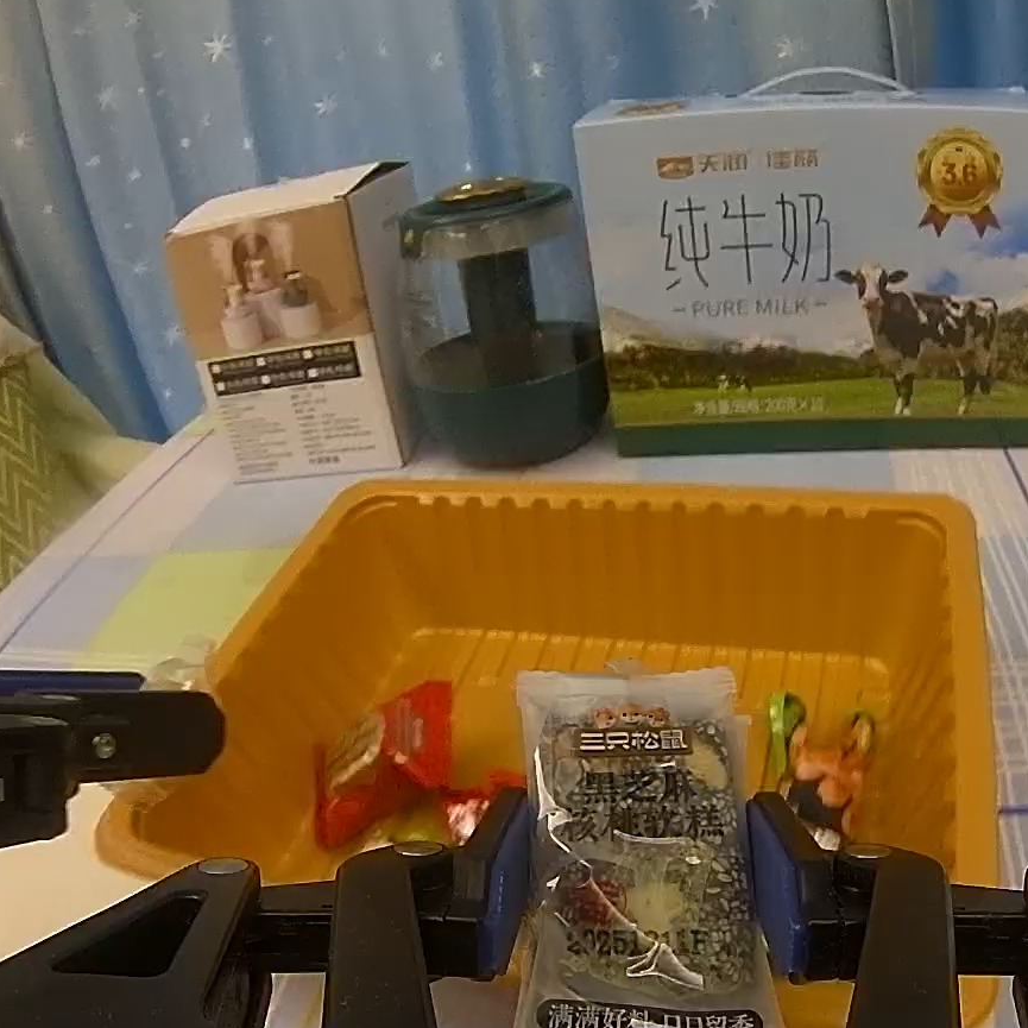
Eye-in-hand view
Operator: To get to the red snack packet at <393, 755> in this view, which way must the orange tray at <836, 599> slide, left or right?
Robot: Left
Operator: Is the red snack packet narrow enough for fingers limited to a 2.5 centimeters opening?
Robot: No
Operator: in the photo, does the orange tray at <836, 599> have to go down or up to get to the red snack packet?
Robot: Down
